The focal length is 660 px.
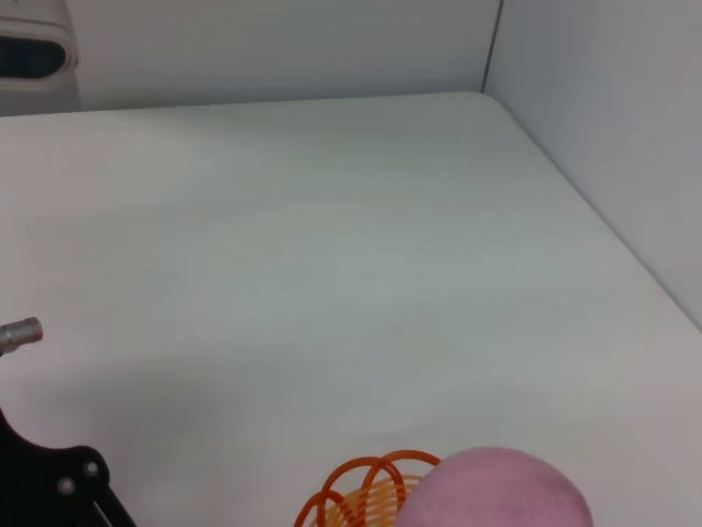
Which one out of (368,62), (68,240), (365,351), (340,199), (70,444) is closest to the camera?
(70,444)

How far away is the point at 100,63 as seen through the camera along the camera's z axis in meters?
0.580

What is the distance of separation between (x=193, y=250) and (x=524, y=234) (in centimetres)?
24.4

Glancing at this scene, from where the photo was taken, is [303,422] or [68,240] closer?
[303,422]

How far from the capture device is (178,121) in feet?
1.929

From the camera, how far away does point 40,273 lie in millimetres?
433

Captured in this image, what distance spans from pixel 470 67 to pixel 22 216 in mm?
423

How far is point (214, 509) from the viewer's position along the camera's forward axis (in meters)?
0.323

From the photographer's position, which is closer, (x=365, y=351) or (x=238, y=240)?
(x=365, y=351)

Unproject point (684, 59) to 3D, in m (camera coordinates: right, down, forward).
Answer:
(0.203, -0.128, 0.417)

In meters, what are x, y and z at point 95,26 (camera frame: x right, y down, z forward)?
(-0.218, -0.198, 0.557)

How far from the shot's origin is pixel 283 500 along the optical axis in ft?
1.079

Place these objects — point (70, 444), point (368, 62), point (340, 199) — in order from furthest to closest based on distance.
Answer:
point (368, 62), point (340, 199), point (70, 444)

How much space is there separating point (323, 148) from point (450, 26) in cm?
17.3

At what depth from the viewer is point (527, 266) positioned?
476mm

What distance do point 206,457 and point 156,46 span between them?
0.383 metres

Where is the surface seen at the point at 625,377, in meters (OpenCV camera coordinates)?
(0.162, 0.068, 0.406)

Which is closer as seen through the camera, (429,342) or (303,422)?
(303,422)

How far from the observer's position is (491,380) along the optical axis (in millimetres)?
396

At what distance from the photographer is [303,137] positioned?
0.584 m

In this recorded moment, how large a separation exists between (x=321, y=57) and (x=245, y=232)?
0.221 metres

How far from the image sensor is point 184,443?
34.9cm

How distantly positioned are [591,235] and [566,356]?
0.132m
